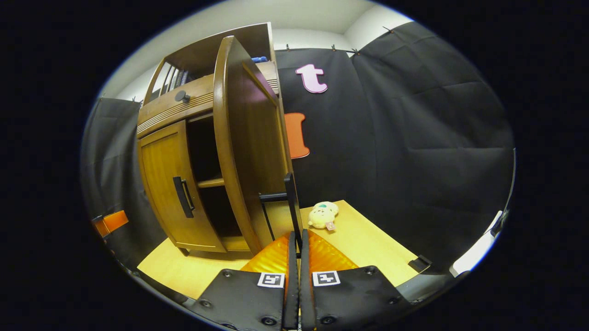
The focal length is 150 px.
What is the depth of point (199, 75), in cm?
56.4
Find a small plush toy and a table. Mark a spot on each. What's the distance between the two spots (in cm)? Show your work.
Small plush toy: pixel (323, 214), depth ~ 73.7 cm
Table: pixel (368, 243), depth ~ 48.6 cm
Difference across the image ~ 17.1 cm
Depth difference = 73.7 - 48.6 = 25.1 cm
Straight-line distance = sqrt(difference across the image**2 + depth difference**2) = sqrt(17.1**2 + 25.1**2) = 30.4 cm
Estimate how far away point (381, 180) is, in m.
0.944
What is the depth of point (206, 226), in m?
0.352
